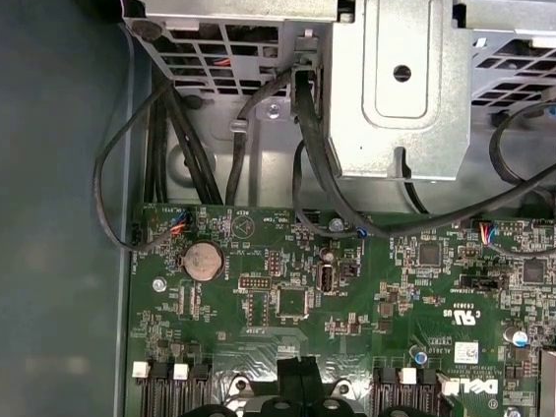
**Question:** Does the camera see the motherboard located at <287, 300> from a shorter distance than the spot at <330, 68>?
**Answer:** no

**Question:** Depth of the spot at <387, 23> from the viewer, in millimetres? Number only.
**Answer:** 133

**Question:** The spot at <216, 182> to the motherboard located at <287, 300>, how far, in millimetres? Number only.
**Answer:** 79

**Question:** From this vantage point, how far off is the spot at <383, 402>, in millimetres? Number only.
**Answer:** 203

**Question:** Which is nearest the camera out of the spot at <290, 407> and the spot at <216, 182>?
**Answer:** spot at <290, 407>

**Question:** What's the length of the vector from the spot at <539, 325> to the spot at <387, 23>, in millimetres? Number only.
**Answer:** 183

